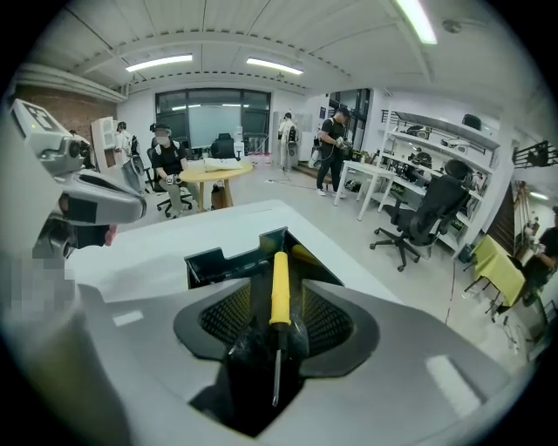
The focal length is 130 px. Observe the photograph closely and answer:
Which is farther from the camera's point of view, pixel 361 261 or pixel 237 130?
pixel 237 130

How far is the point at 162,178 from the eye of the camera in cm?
127.8

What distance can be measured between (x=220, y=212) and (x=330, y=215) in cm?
184.2

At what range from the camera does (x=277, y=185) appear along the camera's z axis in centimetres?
285.9

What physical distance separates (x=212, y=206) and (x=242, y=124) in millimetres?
3900

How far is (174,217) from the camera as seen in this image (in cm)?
158.8

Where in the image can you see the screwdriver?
[279, 292]

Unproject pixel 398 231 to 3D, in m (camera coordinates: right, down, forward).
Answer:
(1.396, 0.149, 1.196)

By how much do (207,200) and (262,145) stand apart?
10.984 ft

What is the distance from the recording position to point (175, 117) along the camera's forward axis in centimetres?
271.7

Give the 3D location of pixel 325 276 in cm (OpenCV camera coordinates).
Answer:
(5.3, 6.4, 13.2)

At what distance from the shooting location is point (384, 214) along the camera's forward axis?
1996mm

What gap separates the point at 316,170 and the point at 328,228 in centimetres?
267.9

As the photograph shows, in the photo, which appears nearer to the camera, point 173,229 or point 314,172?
point 173,229

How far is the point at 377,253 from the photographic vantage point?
124.0cm

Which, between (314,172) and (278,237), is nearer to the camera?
(278,237)

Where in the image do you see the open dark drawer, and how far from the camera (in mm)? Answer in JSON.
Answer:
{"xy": [219, 262], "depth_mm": 149}

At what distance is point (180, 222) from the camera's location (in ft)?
0.849

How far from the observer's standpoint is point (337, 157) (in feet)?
6.963
